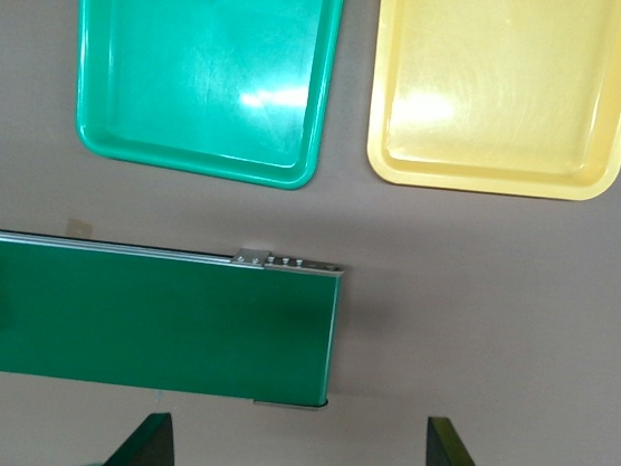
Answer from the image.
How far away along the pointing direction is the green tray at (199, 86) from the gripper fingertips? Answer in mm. 321
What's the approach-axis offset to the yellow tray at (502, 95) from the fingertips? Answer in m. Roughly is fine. 0.31
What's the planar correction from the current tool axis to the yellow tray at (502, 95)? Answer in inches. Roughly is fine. right 8, up 8
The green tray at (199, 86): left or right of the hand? left
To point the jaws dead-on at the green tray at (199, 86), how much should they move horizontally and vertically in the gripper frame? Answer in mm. left 128, up 219
